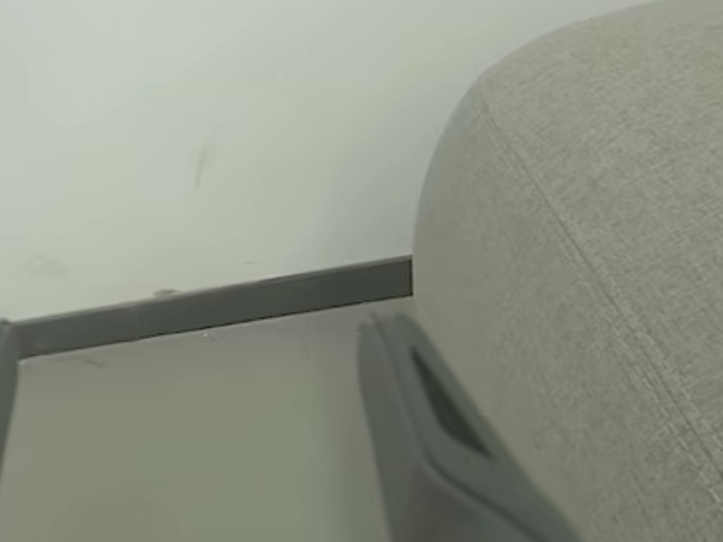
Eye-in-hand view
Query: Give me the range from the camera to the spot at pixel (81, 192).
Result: 81.3 centimeters
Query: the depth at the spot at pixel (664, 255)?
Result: 34.6 centimeters
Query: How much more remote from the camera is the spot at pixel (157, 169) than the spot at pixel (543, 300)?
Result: 43.1 centimeters
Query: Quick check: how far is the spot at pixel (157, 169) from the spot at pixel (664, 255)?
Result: 56.0 centimeters
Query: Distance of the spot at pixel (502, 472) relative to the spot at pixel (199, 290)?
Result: 81.9 centimeters
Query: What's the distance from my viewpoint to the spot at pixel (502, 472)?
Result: 9.1 centimeters
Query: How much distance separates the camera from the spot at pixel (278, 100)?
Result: 79.6 centimeters
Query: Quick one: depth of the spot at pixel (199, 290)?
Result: 89.0 centimeters
